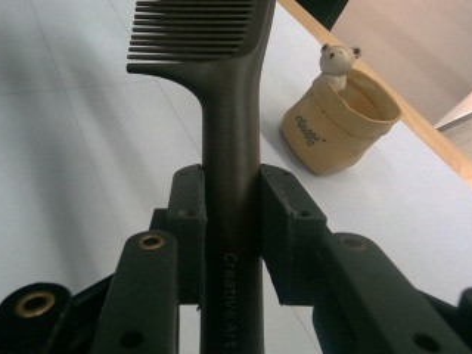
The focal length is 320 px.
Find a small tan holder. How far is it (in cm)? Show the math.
Pixel: (335, 121)
Endpoints: (299, 157), (375, 81)
Size in pixels = sqrt((375 - 299)^2 + (157 - 81)^2) = 107 px
Real size: about 9.9 cm
Distance = focal length * real size / size in pixels = 320 * 9.9 / 107 = 29.6 cm
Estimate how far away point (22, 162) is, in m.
0.239
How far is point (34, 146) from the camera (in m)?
0.249
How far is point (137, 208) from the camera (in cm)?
24.2
